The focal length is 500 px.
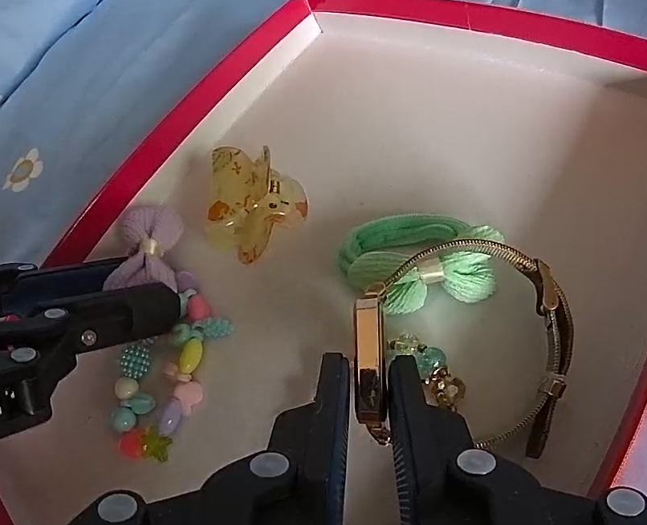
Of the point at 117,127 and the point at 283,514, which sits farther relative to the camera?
the point at 117,127

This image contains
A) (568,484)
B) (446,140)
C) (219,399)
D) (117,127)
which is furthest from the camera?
(117,127)

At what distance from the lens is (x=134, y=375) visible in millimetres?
173

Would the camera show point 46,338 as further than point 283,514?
Yes

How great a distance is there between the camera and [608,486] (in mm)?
85

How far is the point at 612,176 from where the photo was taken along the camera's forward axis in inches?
5.92

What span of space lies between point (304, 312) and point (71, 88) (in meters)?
0.392

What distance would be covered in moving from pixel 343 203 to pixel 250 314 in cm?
5.4

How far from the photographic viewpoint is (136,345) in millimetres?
177

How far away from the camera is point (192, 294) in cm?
18.4

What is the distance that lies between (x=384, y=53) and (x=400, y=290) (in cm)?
13.9

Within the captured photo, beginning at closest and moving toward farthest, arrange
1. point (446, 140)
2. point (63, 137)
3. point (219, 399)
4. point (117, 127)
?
point (219, 399) → point (446, 140) → point (117, 127) → point (63, 137)

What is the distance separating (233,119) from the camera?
0.780ft

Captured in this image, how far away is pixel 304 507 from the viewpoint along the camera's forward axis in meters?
0.073

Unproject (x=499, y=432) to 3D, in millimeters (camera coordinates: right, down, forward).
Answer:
(47, 47, 122)

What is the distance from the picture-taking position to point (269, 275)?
0.599 feet

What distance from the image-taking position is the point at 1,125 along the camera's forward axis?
45.7 cm

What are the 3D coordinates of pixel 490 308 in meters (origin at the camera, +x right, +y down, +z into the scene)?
(0.050, 0.014, 0.144)

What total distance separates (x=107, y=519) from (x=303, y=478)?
3.4cm

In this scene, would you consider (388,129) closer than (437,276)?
No

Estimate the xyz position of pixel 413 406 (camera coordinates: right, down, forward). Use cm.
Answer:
(1.8, 3.0, 9.7)

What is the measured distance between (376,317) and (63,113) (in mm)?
396

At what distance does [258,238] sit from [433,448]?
4.63 inches
